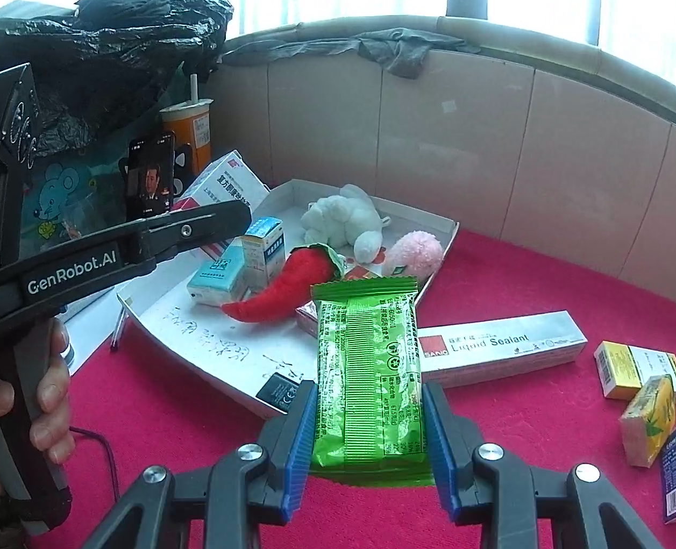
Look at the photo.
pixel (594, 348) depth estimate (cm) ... 26
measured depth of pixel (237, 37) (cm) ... 46
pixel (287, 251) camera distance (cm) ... 40
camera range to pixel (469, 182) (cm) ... 42
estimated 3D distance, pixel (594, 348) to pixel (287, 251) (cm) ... 37
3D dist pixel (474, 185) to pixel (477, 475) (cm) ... 42
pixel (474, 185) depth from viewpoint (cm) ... 42
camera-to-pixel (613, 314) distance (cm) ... 30
